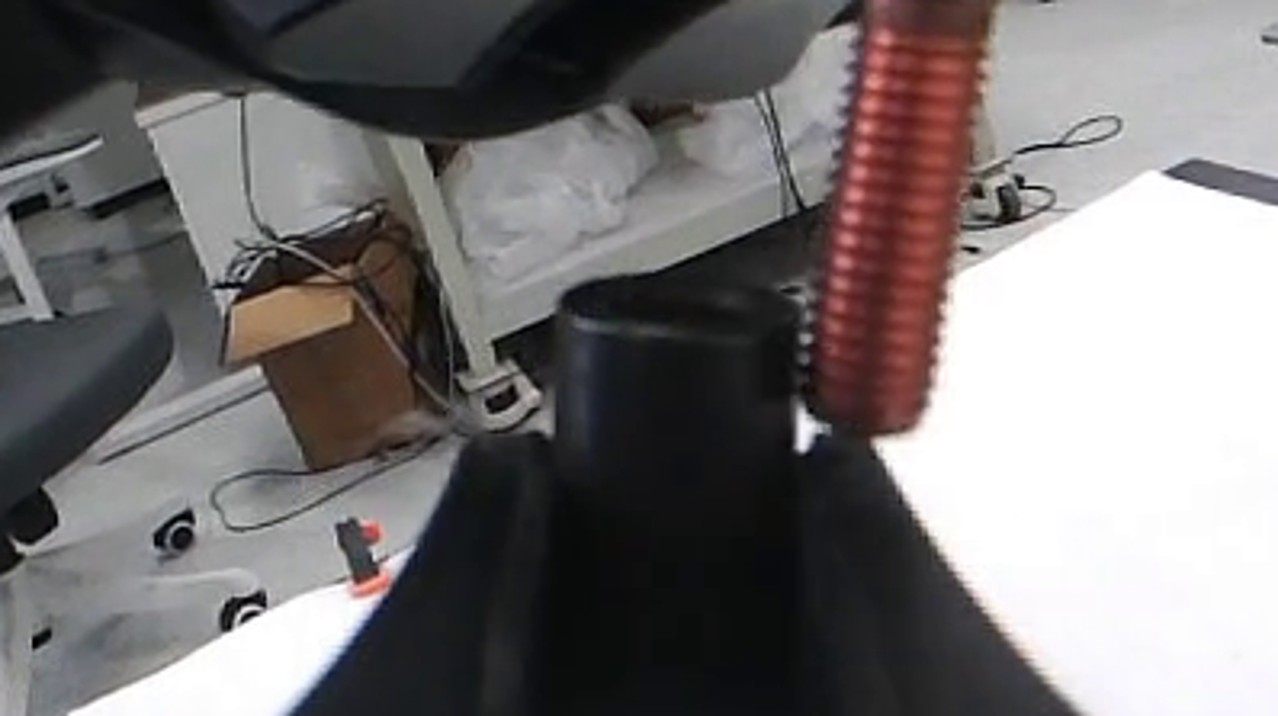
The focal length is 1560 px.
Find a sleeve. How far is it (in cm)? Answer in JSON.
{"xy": [672, 524], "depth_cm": 10.2}
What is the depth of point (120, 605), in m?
2.338
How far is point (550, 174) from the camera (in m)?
2.770
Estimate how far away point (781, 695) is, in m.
0.100
